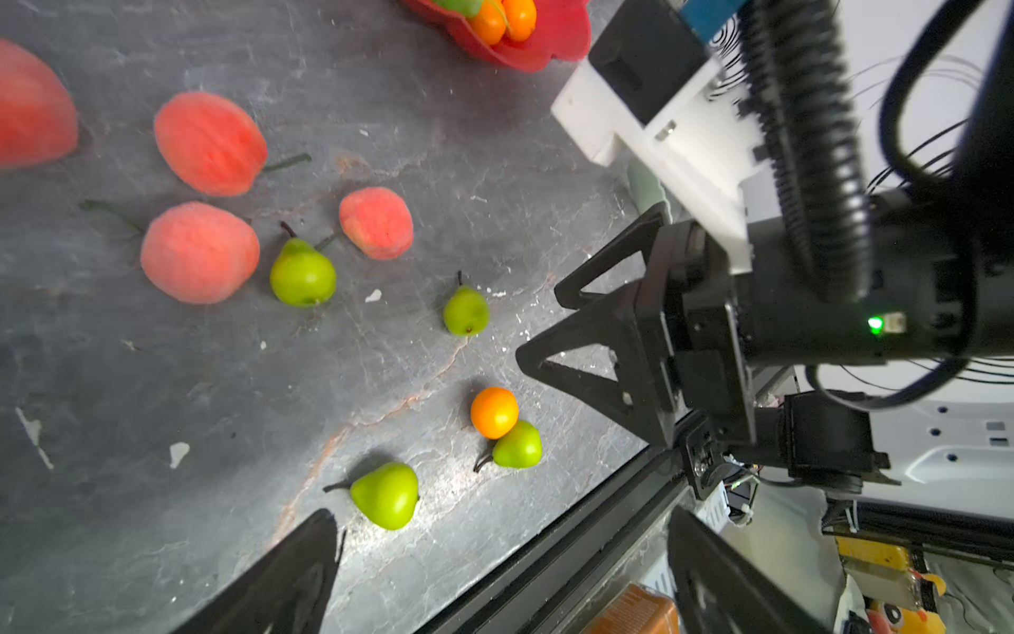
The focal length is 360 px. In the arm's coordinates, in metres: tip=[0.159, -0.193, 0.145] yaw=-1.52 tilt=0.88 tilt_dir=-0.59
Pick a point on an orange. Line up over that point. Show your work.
Orange: pixel (494, 406)
Going straight down, the gripper lands at: (357, 458)
Gap right in the picture ≈ 0.077 m
Gap up in the picture ≈ 0.026 m
Picture right, in the arm's axes = (cos(yaw), sin(yaw)) = (cos(-1.52), sin(-1.52)) = (0.051, -0.999)
Picture up, in the arm's axes = (-sin(yaw), cos(yaw)) = (0.999, 0.051)
Move = gap right * picture right + gap up * picture up = 0.077 * (0.051, -0.999) + 0.026 * (0.999, 0.051) = (0.030, -0.076) m
New position = tip + move = (0.159, -0.193) + (0.030, -0.076) = (0.189, -0.269) m
Length of the move = sqrt(0.030^2 + (-0.076)^2) = 0.082 m
Lined up to begin with (within 0.02 m)? 0.082 >= 0.02, so no
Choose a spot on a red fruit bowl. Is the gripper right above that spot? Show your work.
Red fruit bowl: pixel (561, 36)
Going straight down, the gripper lands at: (357, 458)
Gap right in the picture ≈ 0.143 m
Gap up in the picture ≈ 0.331 m
Picture right, in the arm's axes = (cos(yaw), sin(yaw)) = (cos(-1.52), sin(-1.52)) = (0.051, -0.999)
Picture up, in the arm's axes = (-sin(yaw), cos(yaw)) = (0.999, 0.051)
Move = gap right * picture right + gap up * picture up = 0.143 * (0.051, -0.999) + 0.331 * (0.999, 0.051) = (0.338, -0.126) m
New position = tip + move = (0.159, -0.193) + (0.338, -0.126) = (0.497, -0.319) m
Length of the move = sqrt(0.338^2 + (-0.126)^2) = 0.361 m
Lined up (within 0.02 m)? 0.361 >= 0.02, so no
